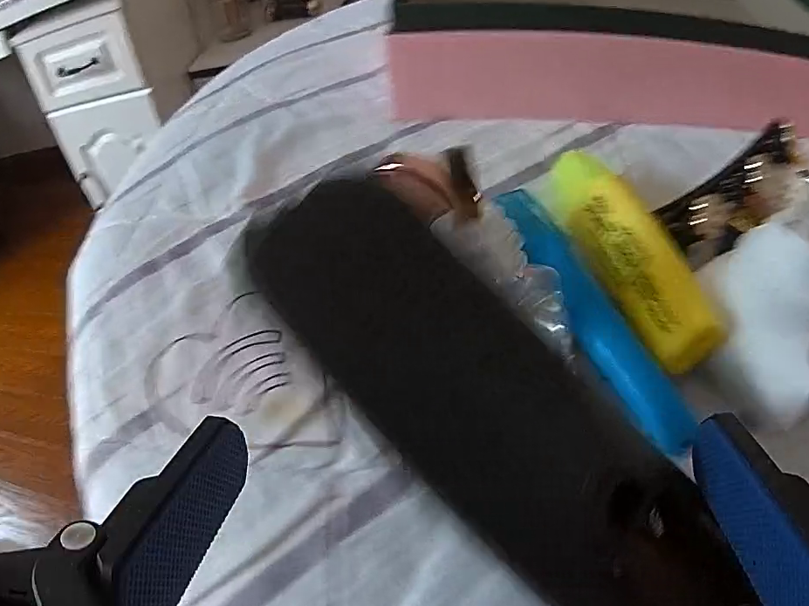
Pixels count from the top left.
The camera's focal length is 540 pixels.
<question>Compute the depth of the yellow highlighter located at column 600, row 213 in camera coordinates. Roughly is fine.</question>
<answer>That's 16 cm.</answer>
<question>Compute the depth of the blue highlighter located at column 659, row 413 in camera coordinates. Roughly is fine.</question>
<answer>That's 12 cm.</answer>
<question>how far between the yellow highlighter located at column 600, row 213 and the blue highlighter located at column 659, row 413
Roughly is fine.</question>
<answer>They're about 7 cm apart.</answer>
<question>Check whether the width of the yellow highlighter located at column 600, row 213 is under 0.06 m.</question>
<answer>yep</answer>
